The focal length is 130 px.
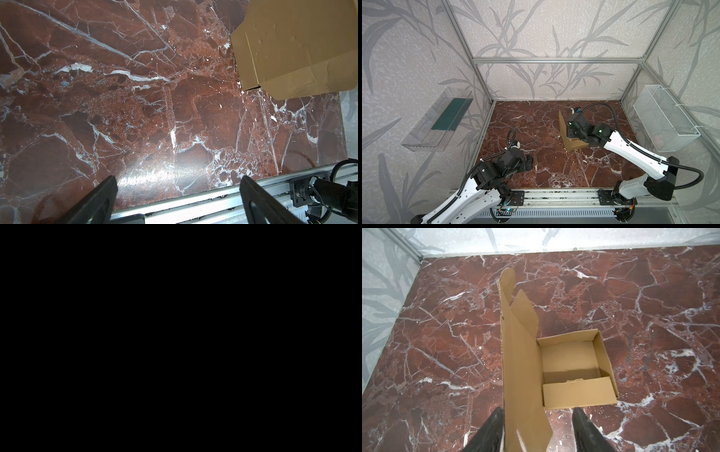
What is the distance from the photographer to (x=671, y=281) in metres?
0.37

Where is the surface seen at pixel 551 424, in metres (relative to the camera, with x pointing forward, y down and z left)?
(0.306, 0.190, -0.036)

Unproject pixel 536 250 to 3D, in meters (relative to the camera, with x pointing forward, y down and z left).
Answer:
(0.486, -0.327, 0.000)

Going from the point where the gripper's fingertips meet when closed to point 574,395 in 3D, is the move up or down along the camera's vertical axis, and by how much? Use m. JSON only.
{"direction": "down", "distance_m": 0.057}

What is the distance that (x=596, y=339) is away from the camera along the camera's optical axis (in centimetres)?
32.2

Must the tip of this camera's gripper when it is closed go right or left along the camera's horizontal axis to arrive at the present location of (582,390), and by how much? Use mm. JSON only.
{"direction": "right", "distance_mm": 99}

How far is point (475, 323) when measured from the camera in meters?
0.42

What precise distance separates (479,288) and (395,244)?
421mm

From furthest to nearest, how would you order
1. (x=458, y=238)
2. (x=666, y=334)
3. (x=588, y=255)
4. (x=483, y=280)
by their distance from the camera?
(x=458, y=238), (x=483, y=280), (x=588, y=255), (x=666, y=334)

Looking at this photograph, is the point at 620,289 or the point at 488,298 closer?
the point at 620,289

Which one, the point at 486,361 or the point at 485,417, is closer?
the point at 485,417

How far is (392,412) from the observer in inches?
14.73

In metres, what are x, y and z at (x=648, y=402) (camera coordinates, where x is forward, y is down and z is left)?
(0.294, 0.134, -0.262)

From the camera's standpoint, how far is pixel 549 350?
0.36 meters

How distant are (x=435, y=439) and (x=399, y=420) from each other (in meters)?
0.14

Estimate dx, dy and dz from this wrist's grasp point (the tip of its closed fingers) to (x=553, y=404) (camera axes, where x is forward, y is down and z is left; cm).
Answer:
(17.4, 7.6, -3.7)

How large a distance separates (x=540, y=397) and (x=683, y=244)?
0.62 meters

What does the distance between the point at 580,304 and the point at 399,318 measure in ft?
2.17

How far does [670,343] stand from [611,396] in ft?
0.74

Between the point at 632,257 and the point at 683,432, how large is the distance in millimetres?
461

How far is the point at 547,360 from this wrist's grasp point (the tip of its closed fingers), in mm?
261

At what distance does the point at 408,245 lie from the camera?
542mm

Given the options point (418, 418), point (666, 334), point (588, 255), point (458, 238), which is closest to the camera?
point (666, 334)

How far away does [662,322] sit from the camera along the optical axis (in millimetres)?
341

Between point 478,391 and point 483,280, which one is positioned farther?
point 483,280

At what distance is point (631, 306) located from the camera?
14.38 inches

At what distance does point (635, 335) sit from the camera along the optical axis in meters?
0.34
